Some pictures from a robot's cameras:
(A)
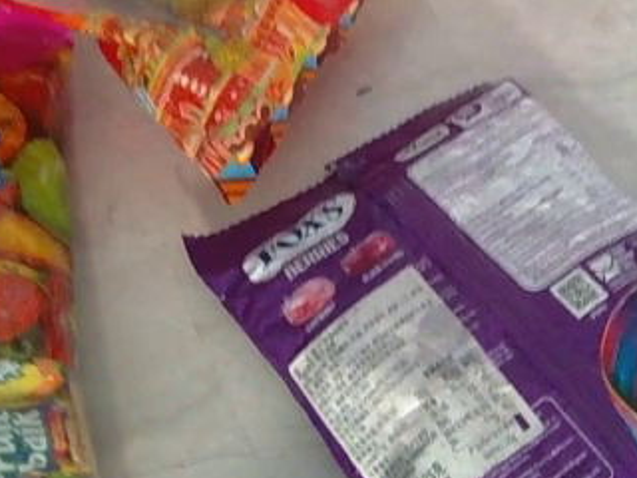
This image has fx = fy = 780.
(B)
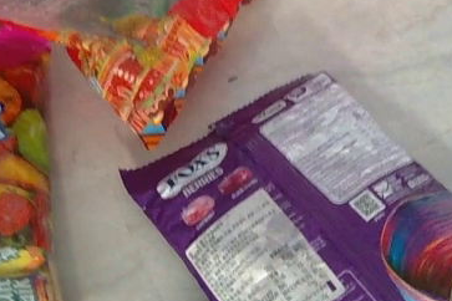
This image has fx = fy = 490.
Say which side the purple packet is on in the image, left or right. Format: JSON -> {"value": "right"}
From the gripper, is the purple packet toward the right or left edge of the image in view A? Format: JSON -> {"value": "right"}
